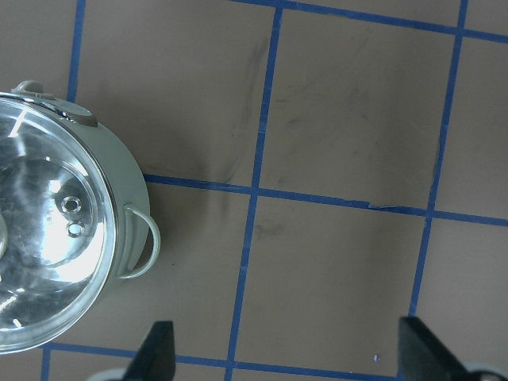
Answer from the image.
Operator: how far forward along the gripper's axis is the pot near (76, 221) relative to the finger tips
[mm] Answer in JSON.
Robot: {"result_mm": 238}
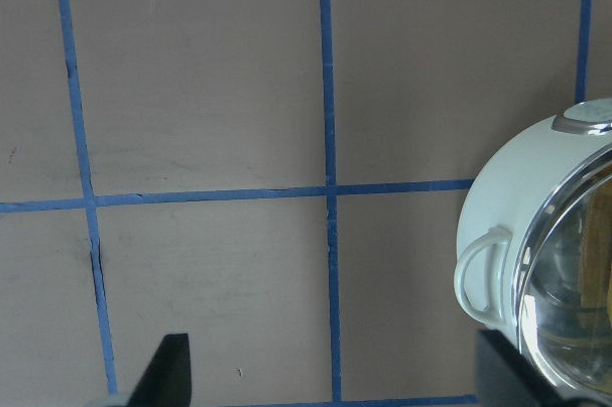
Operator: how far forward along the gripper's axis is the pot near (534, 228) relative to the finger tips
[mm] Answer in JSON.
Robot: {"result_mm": 167}
